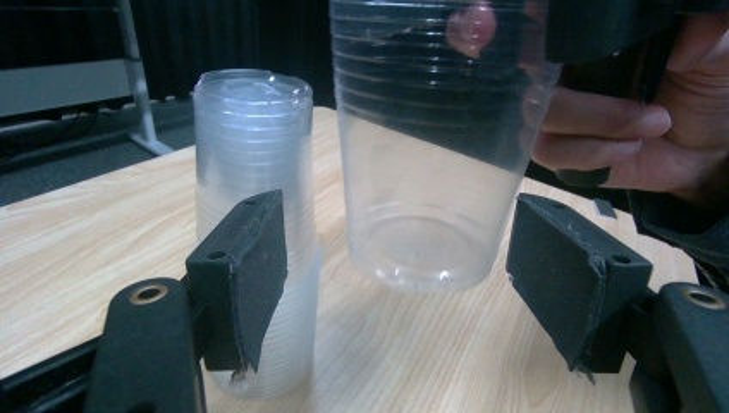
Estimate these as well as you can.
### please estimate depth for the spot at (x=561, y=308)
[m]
0.08

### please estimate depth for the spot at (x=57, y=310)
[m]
0.27

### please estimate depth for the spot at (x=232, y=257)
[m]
0.07

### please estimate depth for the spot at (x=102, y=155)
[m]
1.59

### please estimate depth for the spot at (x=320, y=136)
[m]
0.59

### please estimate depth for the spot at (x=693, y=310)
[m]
0.06

